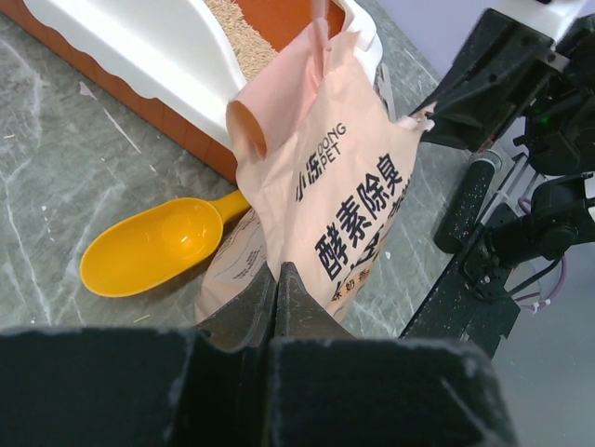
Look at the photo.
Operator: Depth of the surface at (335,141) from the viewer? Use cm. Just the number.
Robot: 19.2
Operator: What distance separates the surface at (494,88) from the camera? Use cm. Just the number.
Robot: 29.5
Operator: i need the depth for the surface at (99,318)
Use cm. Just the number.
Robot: 29.4
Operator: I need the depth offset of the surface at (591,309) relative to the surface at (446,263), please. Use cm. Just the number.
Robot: 11.5
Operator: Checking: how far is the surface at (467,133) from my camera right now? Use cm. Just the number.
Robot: 32.3
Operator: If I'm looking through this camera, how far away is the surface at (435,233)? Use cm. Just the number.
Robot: 51.8
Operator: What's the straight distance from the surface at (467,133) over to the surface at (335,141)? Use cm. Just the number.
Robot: 19.0
